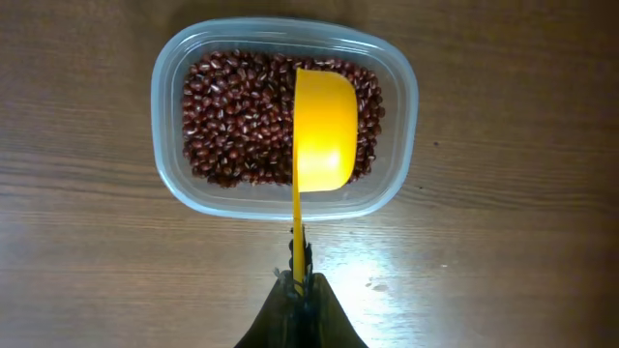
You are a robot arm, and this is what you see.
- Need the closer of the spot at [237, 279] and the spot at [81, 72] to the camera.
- The spot at [81, 72]
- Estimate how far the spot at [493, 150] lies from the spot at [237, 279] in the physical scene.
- Approximately 27.3cm
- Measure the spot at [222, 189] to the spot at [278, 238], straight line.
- Approximately 9.3cm
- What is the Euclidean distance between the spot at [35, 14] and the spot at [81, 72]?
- Approximately 4.5cm
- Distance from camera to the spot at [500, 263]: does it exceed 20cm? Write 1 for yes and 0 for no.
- 1
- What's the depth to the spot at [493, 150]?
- Approximately 29.8cm
